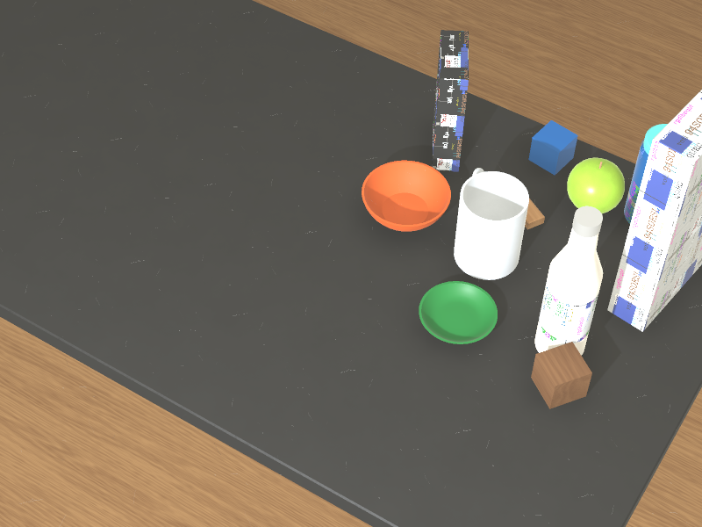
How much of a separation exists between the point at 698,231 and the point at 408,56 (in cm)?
177.6

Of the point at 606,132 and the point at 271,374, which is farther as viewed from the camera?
the point at 606,132

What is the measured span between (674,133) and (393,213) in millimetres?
433

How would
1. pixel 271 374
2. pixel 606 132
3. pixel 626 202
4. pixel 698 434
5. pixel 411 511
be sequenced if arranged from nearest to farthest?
1. pixel 411 511
2. pixel 271 374
3. pixel 626 202
4. pixel 698 434
5. pixel 606 132

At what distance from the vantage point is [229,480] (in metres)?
2.503

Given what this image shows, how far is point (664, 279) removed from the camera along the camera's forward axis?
1552mm

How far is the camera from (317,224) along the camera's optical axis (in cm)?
171.0

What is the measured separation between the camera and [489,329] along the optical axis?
158.5 centimetres

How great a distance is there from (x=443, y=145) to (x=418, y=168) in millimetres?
45

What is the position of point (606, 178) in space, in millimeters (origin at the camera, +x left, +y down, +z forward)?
(-323, -107, 1678)

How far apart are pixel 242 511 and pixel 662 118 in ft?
4.594

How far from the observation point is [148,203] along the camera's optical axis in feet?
5.675

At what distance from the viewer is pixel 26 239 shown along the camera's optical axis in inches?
66.48

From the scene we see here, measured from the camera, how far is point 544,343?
1564 mm

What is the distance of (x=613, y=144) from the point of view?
3072mm

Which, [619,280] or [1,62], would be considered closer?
[619,280]

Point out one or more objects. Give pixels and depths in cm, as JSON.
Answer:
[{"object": "box", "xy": [450, 99], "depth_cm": 166.9}, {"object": "bowl", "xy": [405, 195], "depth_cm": 173.8}]

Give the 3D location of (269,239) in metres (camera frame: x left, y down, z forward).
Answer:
(0.104, -0.031, 1.693)
